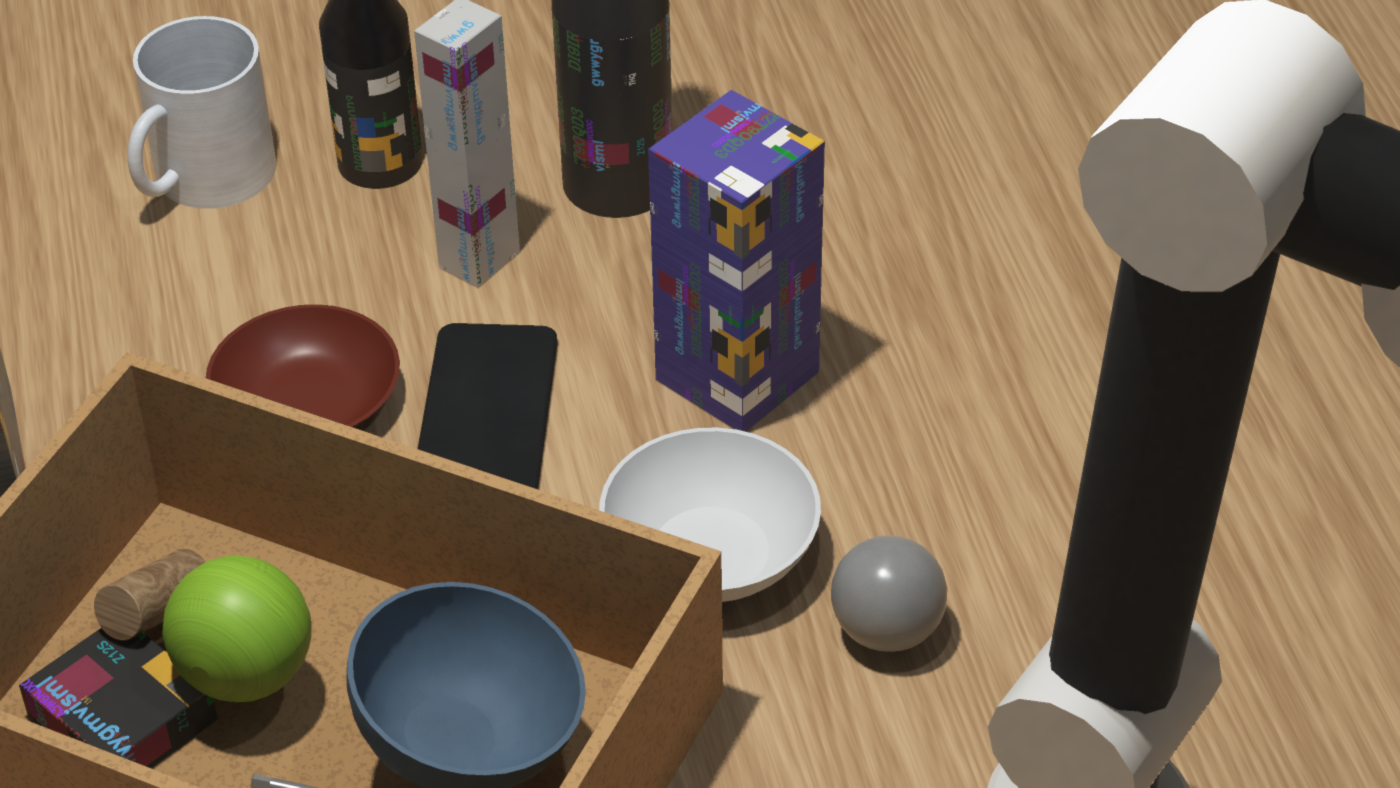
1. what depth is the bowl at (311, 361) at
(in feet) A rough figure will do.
Approx. 6 feet
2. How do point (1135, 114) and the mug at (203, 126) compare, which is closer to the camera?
Point (1135, 114)
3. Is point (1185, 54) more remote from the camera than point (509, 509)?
No
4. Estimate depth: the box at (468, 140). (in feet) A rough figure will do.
Approx. 6 feet
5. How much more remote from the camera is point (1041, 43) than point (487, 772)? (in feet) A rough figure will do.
Approx. 2 feet
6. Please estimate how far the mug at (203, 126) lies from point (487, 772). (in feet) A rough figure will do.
Approx. 2 feet
